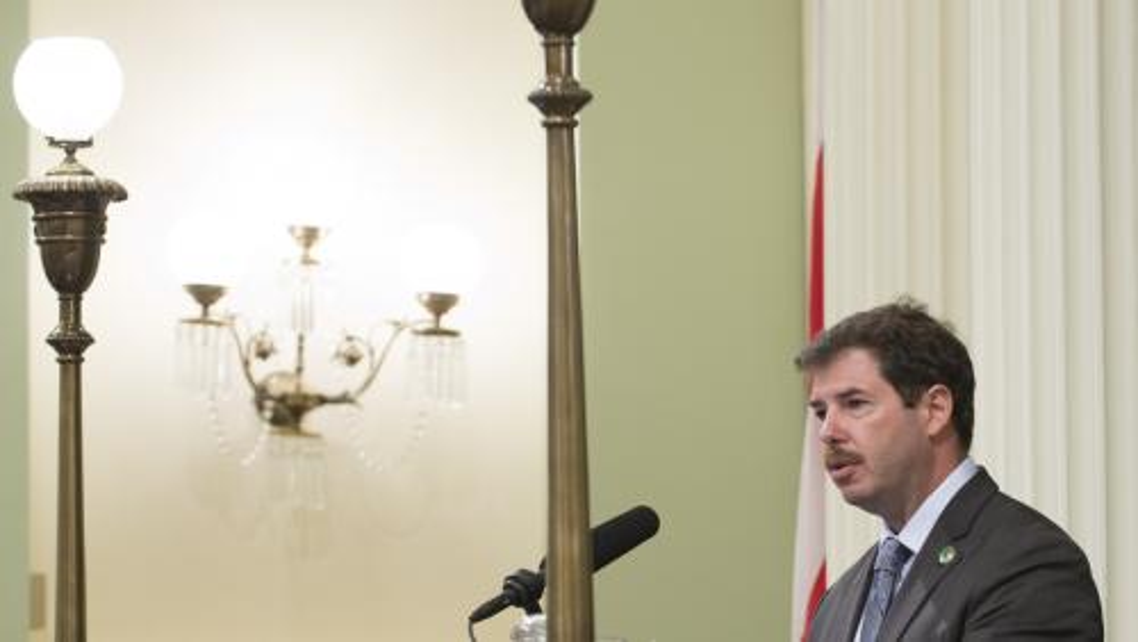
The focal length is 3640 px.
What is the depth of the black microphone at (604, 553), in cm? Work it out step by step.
Edges: (467, 625), (658, 513)
Real size across the view ≈ 29.1 cm
Size in pixels = sqrt((658 - 467)^2 + (625 - 513)^2) = 221 px
Distance = focal length * real size / size in pixels = 3640 * 29.1 / 221 = 479.3 cm
